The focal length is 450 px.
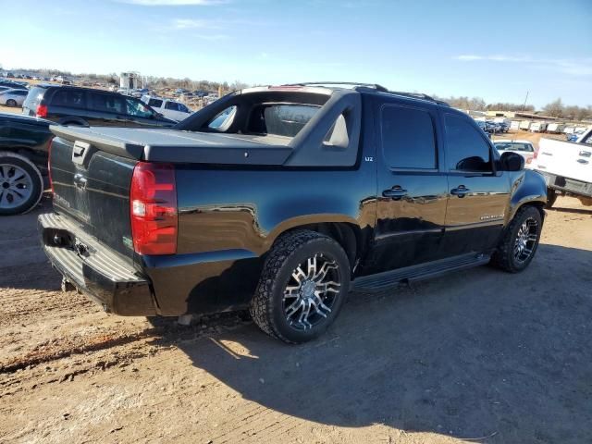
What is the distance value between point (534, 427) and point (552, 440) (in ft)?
0.39

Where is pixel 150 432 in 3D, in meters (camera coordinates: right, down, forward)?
(-0.81, 1.18, 2.52)

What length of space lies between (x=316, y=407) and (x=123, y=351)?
4.79 ft

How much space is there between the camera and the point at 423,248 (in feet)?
14.1

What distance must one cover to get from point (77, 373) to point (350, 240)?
2181 mm

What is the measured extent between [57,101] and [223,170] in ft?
37.3

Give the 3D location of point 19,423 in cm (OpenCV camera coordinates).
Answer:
(-153, 112, 250)

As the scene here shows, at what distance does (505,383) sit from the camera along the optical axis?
3318mm

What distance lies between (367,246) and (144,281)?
6.12ft

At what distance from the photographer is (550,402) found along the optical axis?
316cm

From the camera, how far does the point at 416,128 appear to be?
4.12 metres

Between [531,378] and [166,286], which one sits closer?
[166,286]

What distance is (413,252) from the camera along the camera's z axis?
13.9ft

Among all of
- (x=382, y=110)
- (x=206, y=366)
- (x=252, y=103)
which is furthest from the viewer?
(x=252, y=103)

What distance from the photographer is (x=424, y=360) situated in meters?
3.54

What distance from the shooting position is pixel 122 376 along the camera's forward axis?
118 inches

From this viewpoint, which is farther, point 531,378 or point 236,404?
point 531,378

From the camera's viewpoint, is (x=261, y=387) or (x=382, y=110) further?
(x=382, y=110)

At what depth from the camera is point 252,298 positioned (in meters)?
3.25

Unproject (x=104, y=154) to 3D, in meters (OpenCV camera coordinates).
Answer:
(-1.23, -0.43, 2.89)

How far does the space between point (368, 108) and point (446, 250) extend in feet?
5.91

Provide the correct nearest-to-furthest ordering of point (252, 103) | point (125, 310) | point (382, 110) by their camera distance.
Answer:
1. point (125, 310)
2. point (382, 110)
3. point (252, 103)

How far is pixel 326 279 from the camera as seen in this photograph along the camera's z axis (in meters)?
3.61
